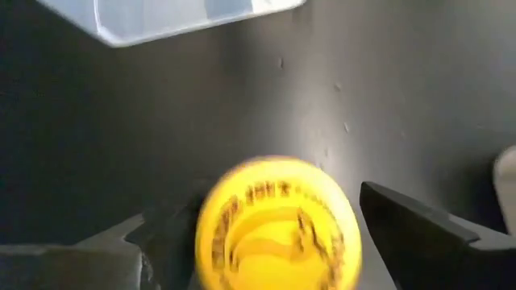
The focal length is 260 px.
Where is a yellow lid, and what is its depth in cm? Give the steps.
Location: (277, 225)
Edges: (197, 223), (356, 223)
Apparent span = 356 - 197 = 159 px
Real span ≈ 4.8 cm
Depth = focal length * real span / apparent span = 260 * 4.8 / 159 = 7.8 cm
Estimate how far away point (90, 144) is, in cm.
19.4
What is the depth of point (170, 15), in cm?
20.5
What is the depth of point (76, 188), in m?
0.19
